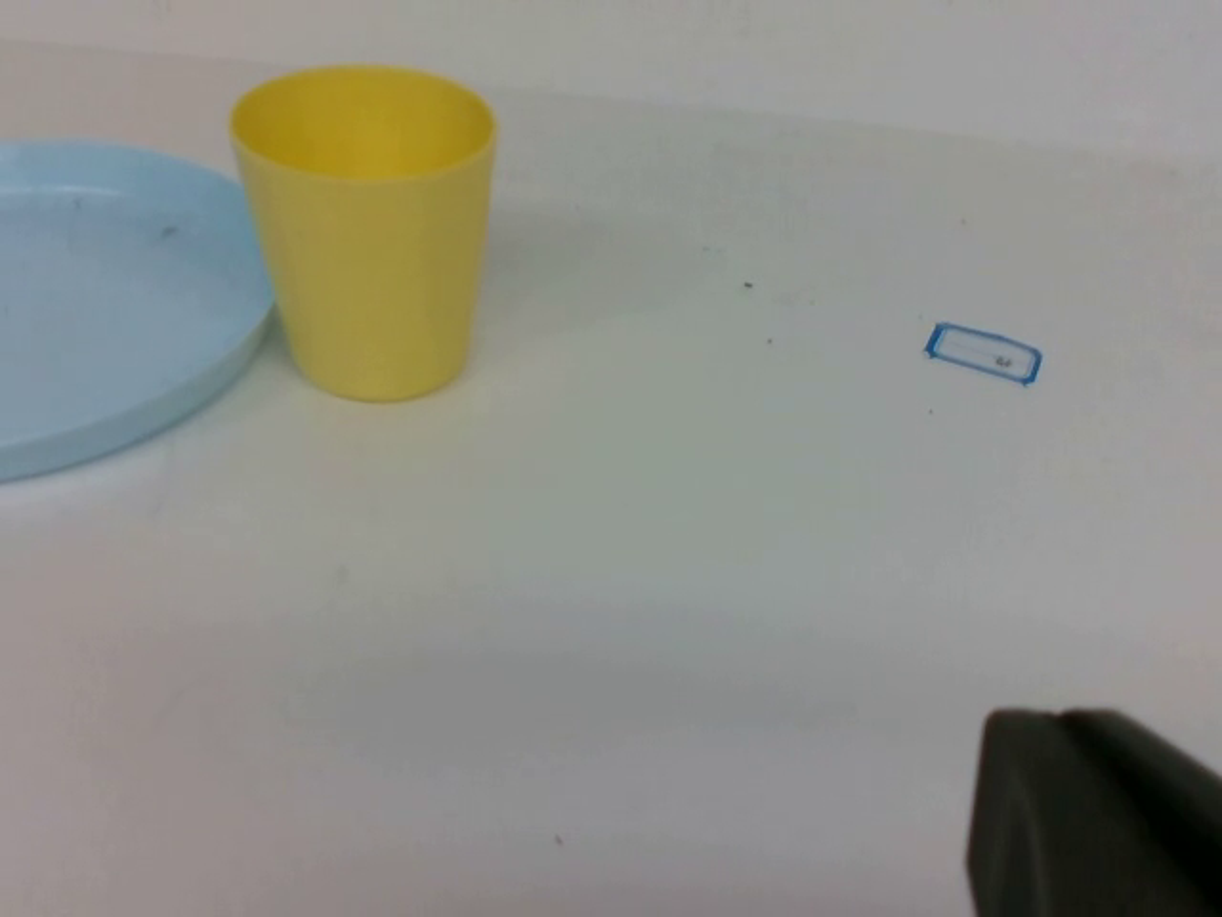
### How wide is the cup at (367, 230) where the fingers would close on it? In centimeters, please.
6.8 centimetres

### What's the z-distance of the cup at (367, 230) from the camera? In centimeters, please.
32.6 centimetres

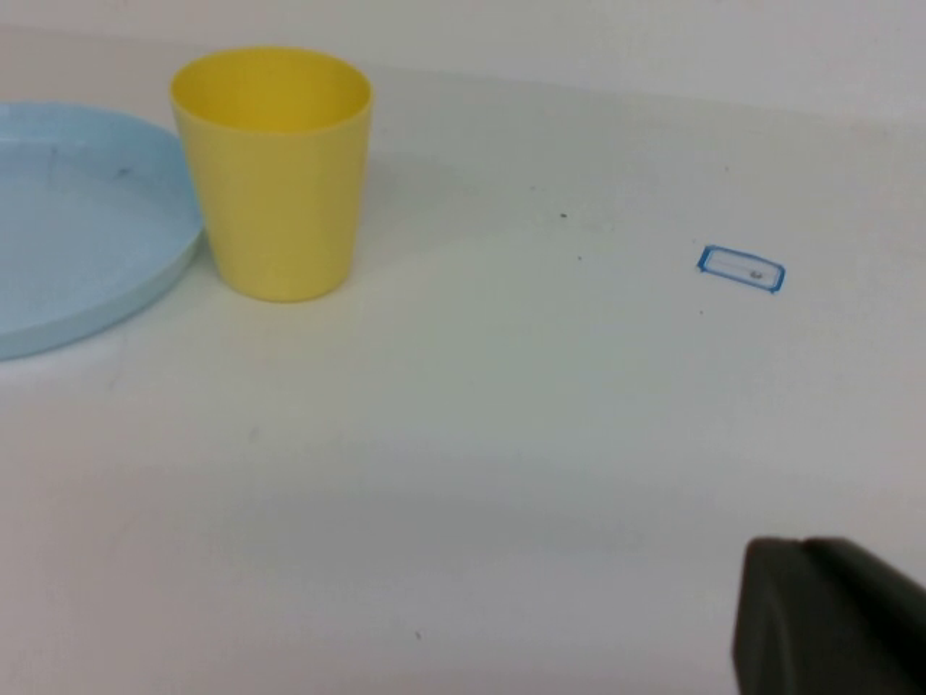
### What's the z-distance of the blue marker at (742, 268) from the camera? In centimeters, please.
41.8 centimetres

